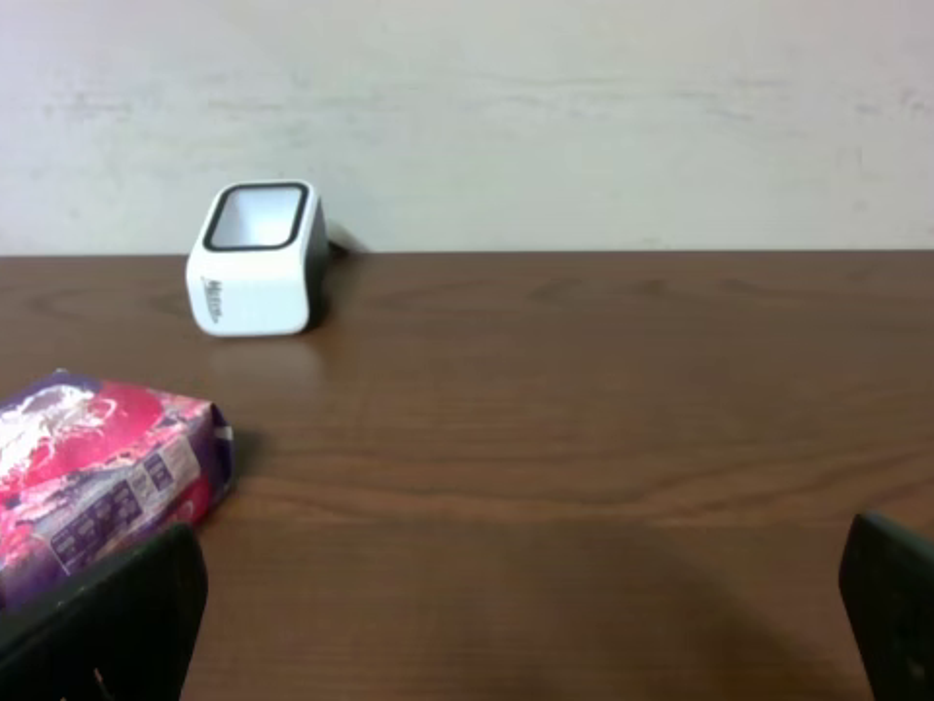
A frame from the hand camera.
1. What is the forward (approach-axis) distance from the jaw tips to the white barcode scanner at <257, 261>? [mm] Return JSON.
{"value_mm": 367}
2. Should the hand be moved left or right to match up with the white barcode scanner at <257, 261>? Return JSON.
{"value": "left"}
